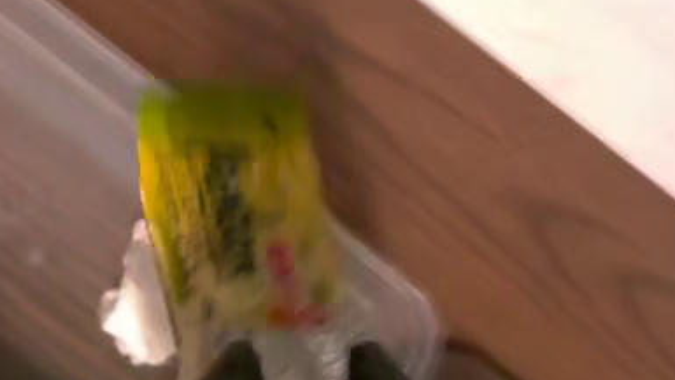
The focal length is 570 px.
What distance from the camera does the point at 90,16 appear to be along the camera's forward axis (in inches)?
12.74

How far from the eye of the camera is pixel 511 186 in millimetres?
409

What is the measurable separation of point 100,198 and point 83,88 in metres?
0.06

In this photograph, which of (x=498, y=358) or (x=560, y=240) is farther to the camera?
(x=560, y=240)

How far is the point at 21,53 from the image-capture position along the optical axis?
28.3 cm

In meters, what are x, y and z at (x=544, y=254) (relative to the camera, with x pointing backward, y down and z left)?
(-0.401, 0.044, -0.140)

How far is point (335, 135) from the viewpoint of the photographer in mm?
365

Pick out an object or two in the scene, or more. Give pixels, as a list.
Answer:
- yellow-green snack wrapper (234, 226)

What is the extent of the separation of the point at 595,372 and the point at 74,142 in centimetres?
35.1

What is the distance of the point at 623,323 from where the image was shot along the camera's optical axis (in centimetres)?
40.8

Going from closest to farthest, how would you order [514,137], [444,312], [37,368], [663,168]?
[37,368], [444,312], [514,137], [663,168]

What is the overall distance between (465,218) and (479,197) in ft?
0.07

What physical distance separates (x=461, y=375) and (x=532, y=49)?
243 millimetres

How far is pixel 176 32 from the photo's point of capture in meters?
0.34

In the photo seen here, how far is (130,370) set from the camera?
0.27 meters

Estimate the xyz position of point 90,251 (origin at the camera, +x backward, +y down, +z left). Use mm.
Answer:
(-279, 31, 125)

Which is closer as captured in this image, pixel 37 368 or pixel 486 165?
pixel 37 368

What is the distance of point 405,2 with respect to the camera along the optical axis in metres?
0.43
